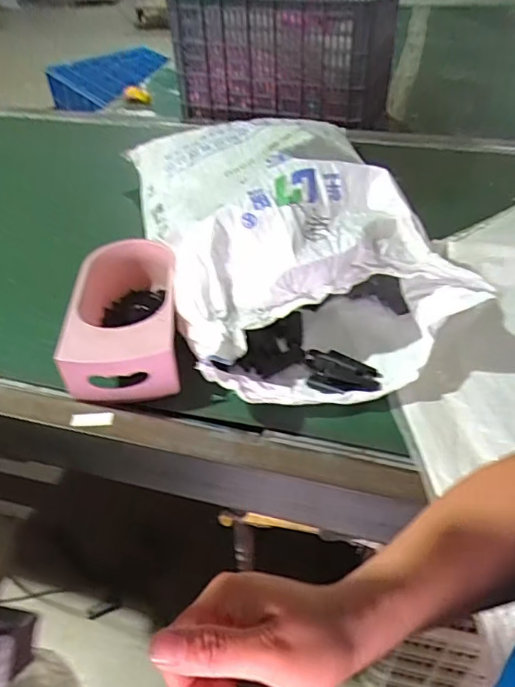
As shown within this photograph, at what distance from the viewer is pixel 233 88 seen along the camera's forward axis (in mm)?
2089

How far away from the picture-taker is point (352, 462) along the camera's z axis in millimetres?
656

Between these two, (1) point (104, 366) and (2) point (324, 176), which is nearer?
(1) point (104, 366)

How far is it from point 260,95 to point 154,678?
6.891 feet

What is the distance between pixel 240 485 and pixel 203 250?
12.46 inches

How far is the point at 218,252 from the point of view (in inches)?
29.32

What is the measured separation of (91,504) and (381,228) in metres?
1.160

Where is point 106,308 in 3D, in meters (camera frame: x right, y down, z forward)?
(-0.259, -0.059, 0.920)

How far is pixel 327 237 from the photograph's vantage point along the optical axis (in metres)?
0.769

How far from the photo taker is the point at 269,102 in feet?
7.718

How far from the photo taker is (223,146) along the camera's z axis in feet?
3.950

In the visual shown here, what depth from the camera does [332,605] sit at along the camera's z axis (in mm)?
286

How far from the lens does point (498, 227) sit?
3.802 ft

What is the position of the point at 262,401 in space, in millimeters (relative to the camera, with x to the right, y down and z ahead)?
(6, 78, 715)

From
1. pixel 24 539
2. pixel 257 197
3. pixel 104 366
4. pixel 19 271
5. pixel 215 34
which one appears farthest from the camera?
pixel 215 34

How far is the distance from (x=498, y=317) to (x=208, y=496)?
1.811 feet

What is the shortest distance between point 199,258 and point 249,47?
158.9cm

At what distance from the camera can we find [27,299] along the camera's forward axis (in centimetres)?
97.3

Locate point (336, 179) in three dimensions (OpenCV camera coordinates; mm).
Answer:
(122, -253, 829)

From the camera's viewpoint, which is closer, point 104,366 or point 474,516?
point 474,516

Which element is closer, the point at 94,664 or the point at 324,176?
the point at 324,176

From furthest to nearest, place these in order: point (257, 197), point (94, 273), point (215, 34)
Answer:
1. point (215, 34)
2. point (94, 273)
3. point (257, 197)
